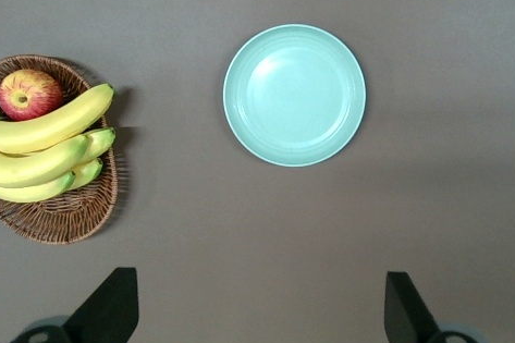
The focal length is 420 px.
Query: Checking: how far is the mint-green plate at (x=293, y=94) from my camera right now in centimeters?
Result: around 61 cm
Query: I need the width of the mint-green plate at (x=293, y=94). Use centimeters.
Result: around 20 cm
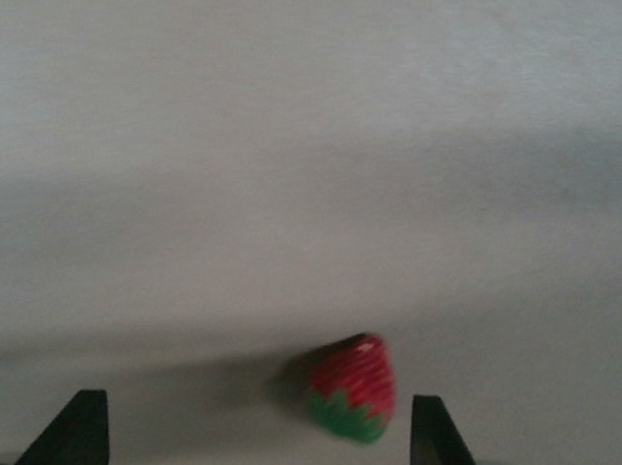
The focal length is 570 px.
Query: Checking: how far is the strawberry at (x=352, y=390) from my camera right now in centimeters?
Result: around 19 cm
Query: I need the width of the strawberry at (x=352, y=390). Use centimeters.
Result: around 3 cm
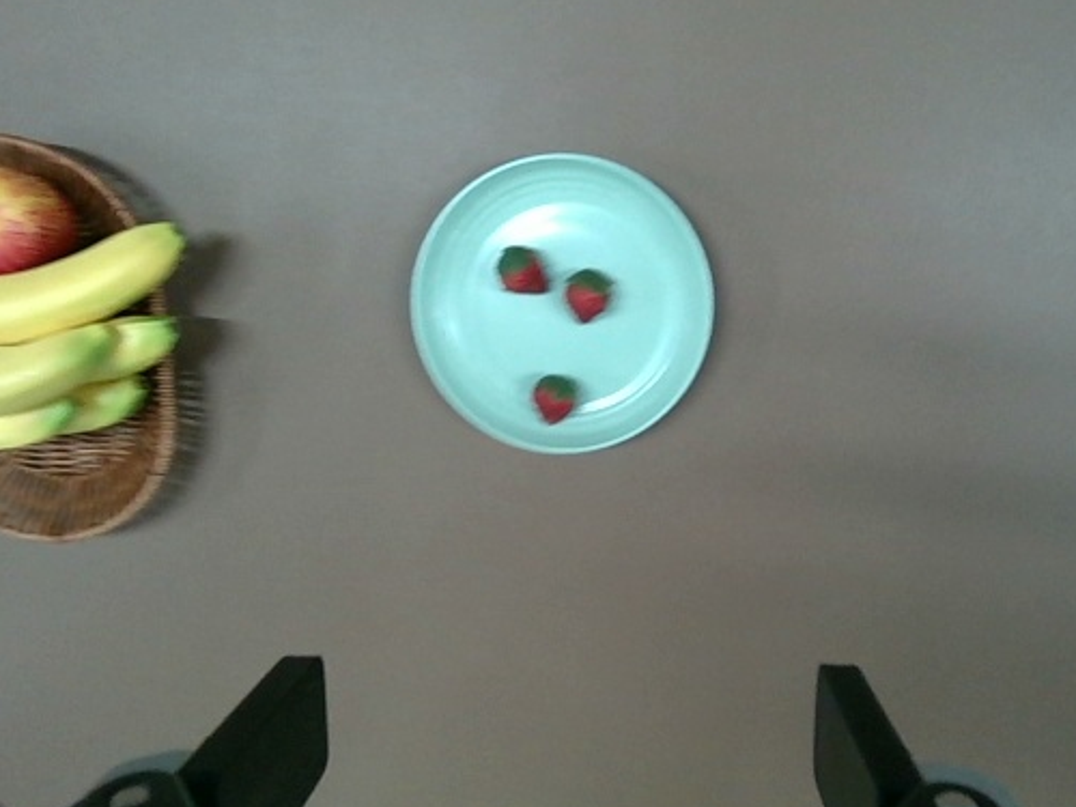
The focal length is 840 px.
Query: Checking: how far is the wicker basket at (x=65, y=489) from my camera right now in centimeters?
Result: around 60 cm
